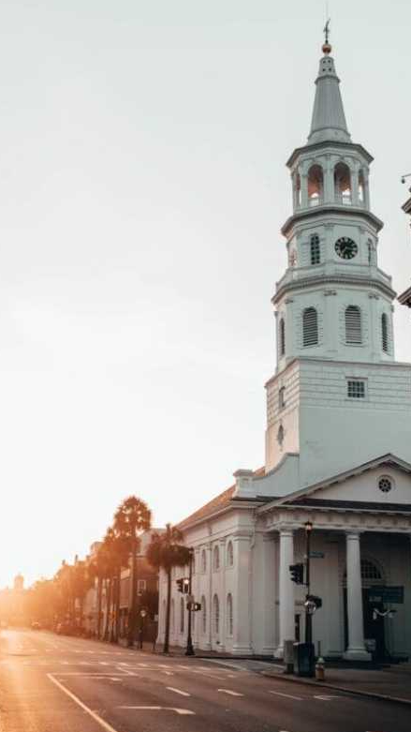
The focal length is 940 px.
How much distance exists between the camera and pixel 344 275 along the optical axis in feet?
203

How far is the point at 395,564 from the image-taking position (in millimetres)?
59199

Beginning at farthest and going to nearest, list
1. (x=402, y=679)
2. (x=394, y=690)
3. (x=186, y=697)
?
(x=402, y=679), (x=394, y=690), (x=186, y=697)

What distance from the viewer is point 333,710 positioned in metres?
21.2

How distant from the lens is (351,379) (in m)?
60.7

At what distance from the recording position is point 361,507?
54946 millimetres

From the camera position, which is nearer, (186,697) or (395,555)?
(186,697)

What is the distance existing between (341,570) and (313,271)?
64.8ft

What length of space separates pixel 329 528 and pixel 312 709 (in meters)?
33.5

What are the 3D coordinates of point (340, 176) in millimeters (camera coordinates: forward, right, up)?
(66076, 9586, 13450)

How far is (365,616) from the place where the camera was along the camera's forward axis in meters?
57.1

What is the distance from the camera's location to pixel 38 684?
2635 centimetres

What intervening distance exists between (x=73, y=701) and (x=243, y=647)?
1484 inches

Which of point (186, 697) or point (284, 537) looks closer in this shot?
point (186, 697)

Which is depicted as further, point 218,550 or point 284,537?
point 218,550

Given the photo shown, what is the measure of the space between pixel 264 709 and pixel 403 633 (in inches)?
1575

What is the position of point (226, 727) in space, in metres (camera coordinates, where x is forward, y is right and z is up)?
(16.64, 0.37, -6.37)

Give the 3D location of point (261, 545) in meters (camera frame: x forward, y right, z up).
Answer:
(59.43, 3.56, -11.37)

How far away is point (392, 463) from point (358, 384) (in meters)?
6.96

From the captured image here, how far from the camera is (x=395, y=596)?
48322 millimetres

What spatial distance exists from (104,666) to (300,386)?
27.3m

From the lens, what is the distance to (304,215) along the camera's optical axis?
64082 mm

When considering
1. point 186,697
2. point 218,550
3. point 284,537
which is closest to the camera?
point 186,697
